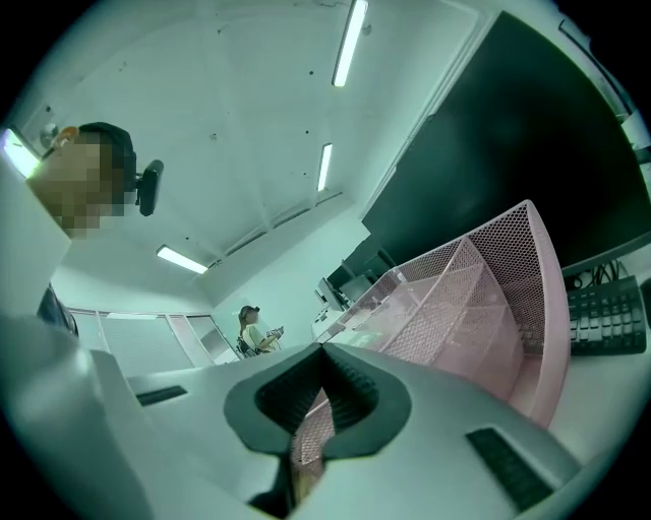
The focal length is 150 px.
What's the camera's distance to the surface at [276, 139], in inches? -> 79.7 inches
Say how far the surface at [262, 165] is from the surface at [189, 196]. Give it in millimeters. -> 1306 millimeters
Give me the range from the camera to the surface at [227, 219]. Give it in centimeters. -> 273.2 centimeters
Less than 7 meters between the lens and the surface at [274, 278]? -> Yes
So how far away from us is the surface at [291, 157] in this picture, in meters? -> 2.559 meters
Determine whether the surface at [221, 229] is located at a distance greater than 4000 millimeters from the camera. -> No
